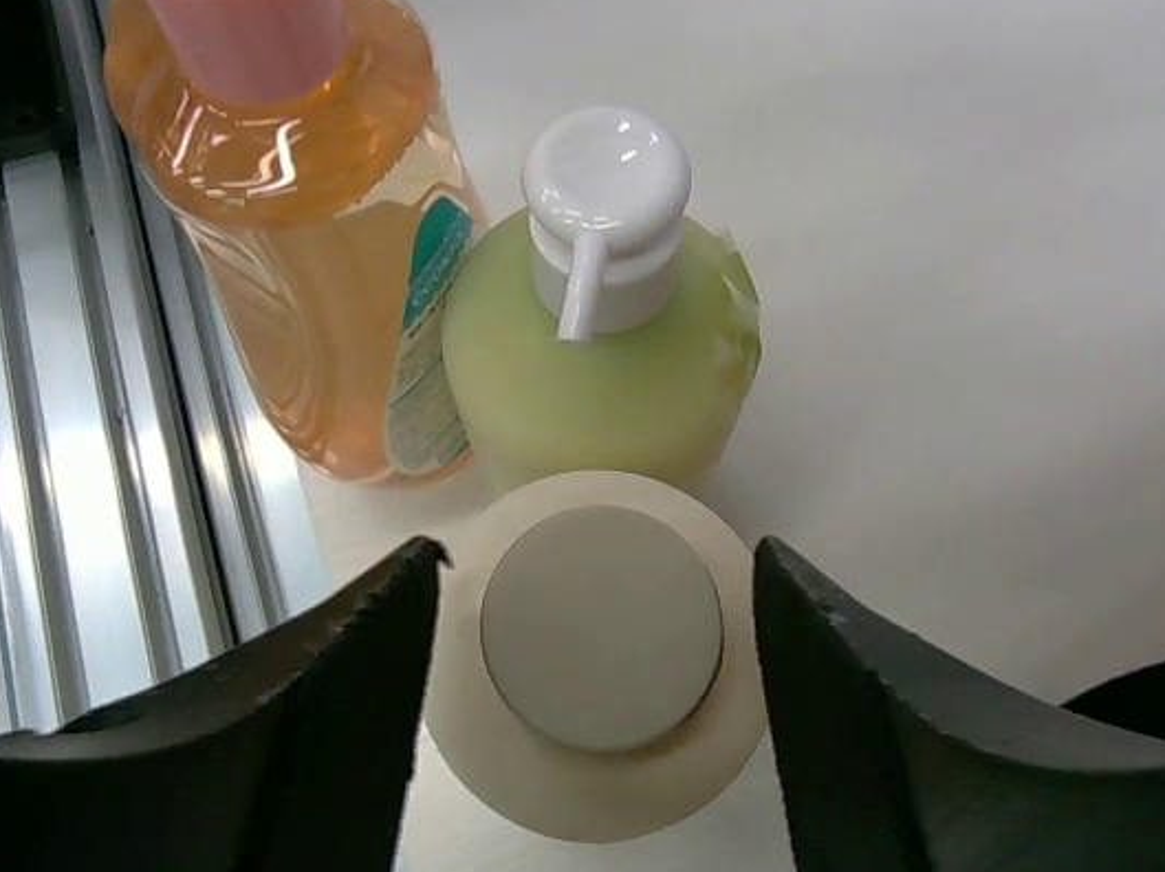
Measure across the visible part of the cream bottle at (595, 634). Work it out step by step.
Physical span ≈ 6.5 cm
Edge pixels: (595, 472), (595, 842)
Span in pixels = 842 - 472 = 370 px
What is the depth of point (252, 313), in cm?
19.4
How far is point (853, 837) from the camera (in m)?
0.094
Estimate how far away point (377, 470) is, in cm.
25.8
